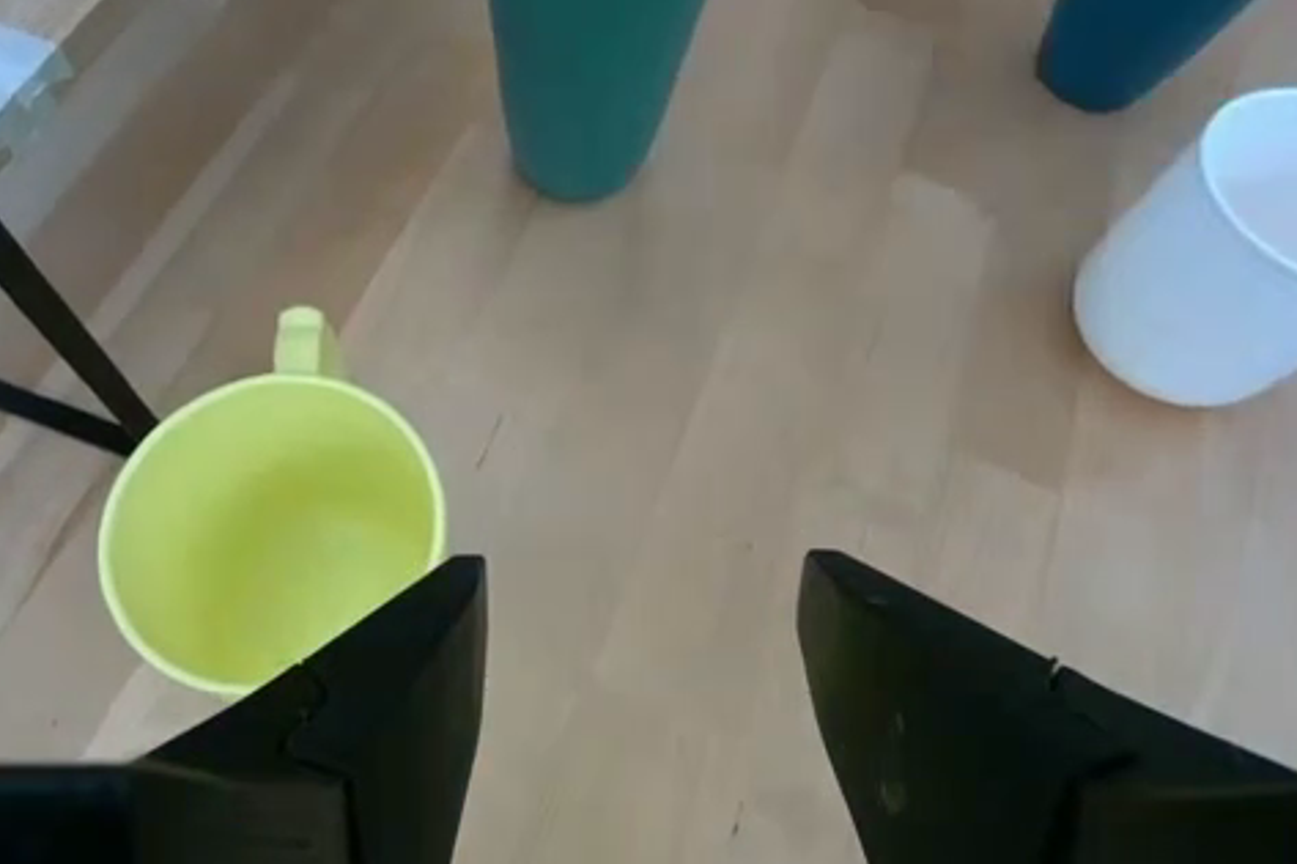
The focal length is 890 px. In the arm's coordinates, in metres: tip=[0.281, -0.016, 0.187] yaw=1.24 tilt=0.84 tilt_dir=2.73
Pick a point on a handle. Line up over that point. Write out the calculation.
Handle: at (308, 355)
Going straight down, the gripper lands at: (525, 798)
Error right in the image ≈ -0.070 m
Error up in the image ≈ 0.110 m
Image right, in the arm's axes = (cos(yaw), sin(yaw)) = (cos(1.24), sin(1.24)) = (0.325, 0.946)
Image up, in the arm's axes = (-sin(yaw), cos(yaw)) = (-0.946, 0.325)
Move = error right × image right + error up × image up = -0.070 × (0.325, 0.946) + 0.110 × (-0.946, 0.325) = (-0.127, -0.030) m
New position = tip + move = (0.281, -0.016) + (-0.127, -0.030) = (0.154, -0.046) m
Length of the move = √((-0.127)² + (-0.030)²) = 0.130 m
Lined up before the move (within 0.02 m)? 0.130 ≥ 0.02, so no
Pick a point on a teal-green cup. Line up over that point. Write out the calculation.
Teal-green cup: at (596, 4)
Going straight down, the gripper lands at: (525, 798)
Error right in the image ≈ 0.011 m
Error up in the image ≈ 0.217 m
Image right, in the arm's axes = (cos(yaw), sin(yaw)) = (cos(1.24), sin(1.24)) = (0.325, 0.946)
Image up, in the arm's axes = (-sin(yaw), cos(yaw)) = (-0.946, 0.325)
Move = error right × image right + error up × image up = 0.011 × (0.325, 0.946) + 0.217 × (-0.946, 0.325) = (-0.202, 0.081) m
New position = tip + move = (0.281, -0.016) + (-0.202, 0.081) = (0.079, 0.065) m
Length of the move = √((-0.202)² + 0.081²) = 0.218 m
Lined up before the move (within 0.02 m)? 0.218 ≥ 0.02, so no
